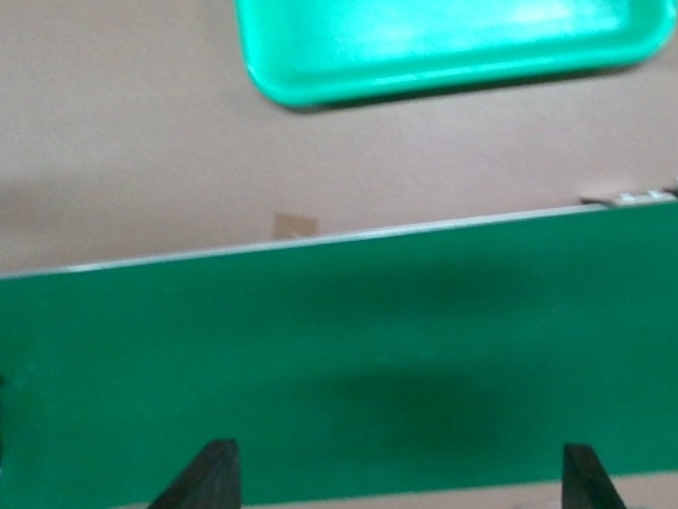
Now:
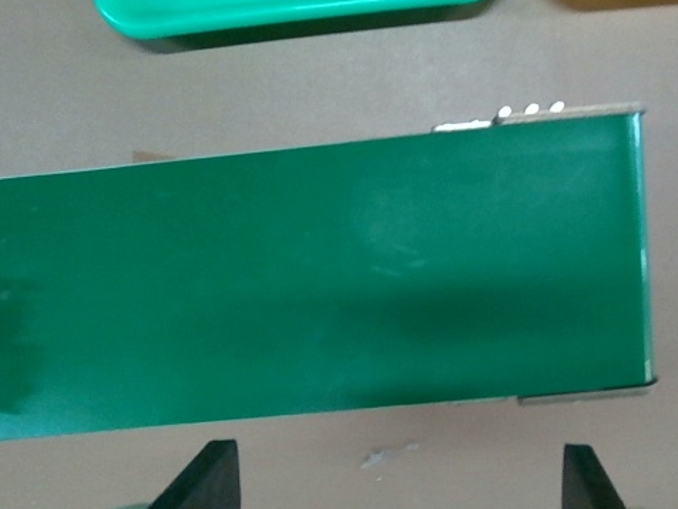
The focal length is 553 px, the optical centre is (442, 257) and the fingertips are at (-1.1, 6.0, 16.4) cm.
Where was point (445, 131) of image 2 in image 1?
[627, 206]
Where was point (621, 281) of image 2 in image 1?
out of view
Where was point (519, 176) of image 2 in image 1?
out of view
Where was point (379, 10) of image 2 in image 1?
[537, 73]
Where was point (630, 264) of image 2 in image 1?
out of view
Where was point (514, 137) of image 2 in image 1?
out of view
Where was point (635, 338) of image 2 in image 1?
out of view
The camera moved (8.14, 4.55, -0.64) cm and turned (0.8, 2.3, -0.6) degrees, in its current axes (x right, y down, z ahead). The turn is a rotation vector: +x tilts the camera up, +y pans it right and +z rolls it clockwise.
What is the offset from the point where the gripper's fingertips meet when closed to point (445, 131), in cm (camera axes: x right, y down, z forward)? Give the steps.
In image 1: (627, 206)
Lens distortion: small
With the camera's turn undone = (627, 206) rotated by (-0.8, -2.3, 0.6) degrees = (603, 216)
Parallax in x = 603 − 445 = 158 px
Pixels from centre = 603 − 442 = 161 px
Depth = (focal length × move right − pixels from centre × move ahead) ÷ parallax = (553 × 8.14 − 161 × (-0.64)) ÷ 158 = (4501.42 − (-103.04)) ÷ 158 = 4604.46 ÷ 158 = 29.1 cm
Right of the camera = (x − centre x) × depth ÷ focal length = (445 − 442) × 29.1 ÷ 553 = 0.2 cm
Down from the camera = (y − centre y) × depth ÷ focal length = (131 − 257) × 29.1 ÷ 553 = -6.6 cm
From the fingertips = (right, down, depth) − fingertips = (0.2, -6.6, 29.1) − (-1.1, 6.0, 16.4) = (1.3, -12.6, 12.7) cm
Would the fingertips close on that exact spot? no
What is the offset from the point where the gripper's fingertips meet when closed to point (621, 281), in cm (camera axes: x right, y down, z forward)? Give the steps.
In image 1: out of view, so can't triangulate
Depth ≈ 30.3 cm
Right of the camera = (x − centre x) × depth ÷ focal length = (621 − 442) × 30.3 ÷ 553 = 9.8 cm
Down from the camera = (y − centre y) × depth ÷ focal length = (281 − 257) × 30.3 ÷ 553 = 1.3 cm
From the fingertips = (right, down, depth) − fingertips = (9.8, 1.3, 30.3) − (-1.1, 6.0, 16.4) = (10.9, -4.7, 13.9) cm
Would the fingertips close on that exact spot? no
